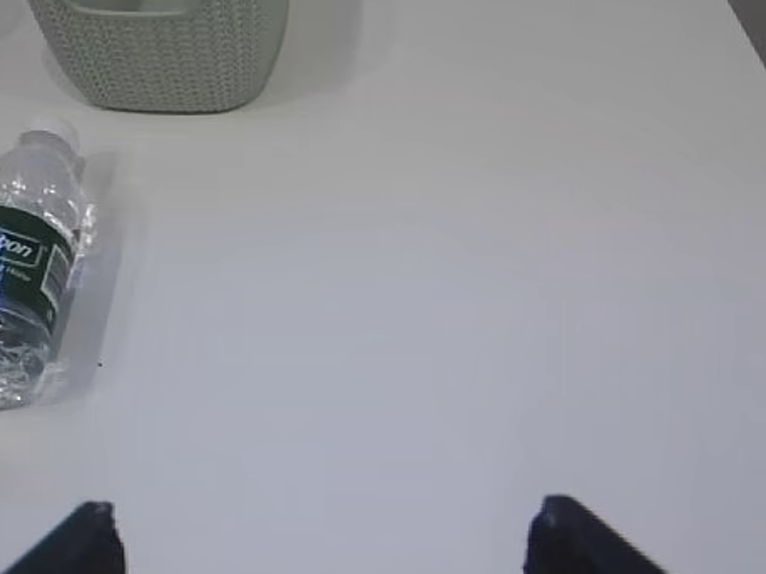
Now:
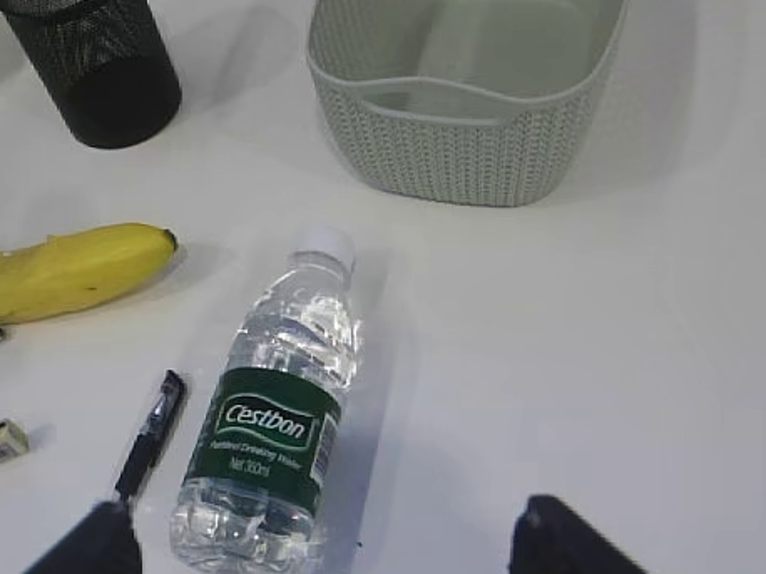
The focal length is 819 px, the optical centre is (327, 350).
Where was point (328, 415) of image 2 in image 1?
[57, 247]
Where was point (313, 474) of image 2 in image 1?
[44, 289]
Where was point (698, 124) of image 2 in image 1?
[364, 49]
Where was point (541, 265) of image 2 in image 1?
[247, 150]
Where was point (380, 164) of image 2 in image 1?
[98, 75]
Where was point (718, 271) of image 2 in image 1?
[385, 142]
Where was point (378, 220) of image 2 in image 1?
[105, 131]
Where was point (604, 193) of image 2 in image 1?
[295, 98]
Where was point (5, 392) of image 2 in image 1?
out of view
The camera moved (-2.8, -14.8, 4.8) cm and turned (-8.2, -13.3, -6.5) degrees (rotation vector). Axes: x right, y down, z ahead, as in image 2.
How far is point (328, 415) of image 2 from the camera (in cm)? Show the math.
In image 1: (57, 247)
Lens distortion: small
With the camera's turn undone = (57, 247) rotated by (8.2, 13.3, 6.5) degrees = (271, 113)
Parallax in y = 113 - 415 = -302 px
Pixels from centre = 113 - 350 = -237 px
Depth = (focal length × move down - pixels from centre × move ahead) / parallax = (819 × (-14.8) - (-237) × 4.8) / (-302) = (-12121.2 - (-1137.6)) / (-302) = -10983.6 / (-302) = 36.4 cm
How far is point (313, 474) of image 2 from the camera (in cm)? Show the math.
In image 1: (44, 289)
Lens distortion: small
With the camera's turn undone = (44, 289) rotated by (8.2, 13.3, 6.5) degrees = (255, 154)
Parallax in y = 154 - 474 = -320 px
Pixels from centre = 154 - 350 = -196 px
Depth = (focal length × move down - pixels from centre × move ahead) / parallax = (819 × (-14.8) - (-196) × 4.8) / (-320) = (-12121.2 - (-940.8)) / (-320) = -11180.4 / (-320) = 34.9 cm
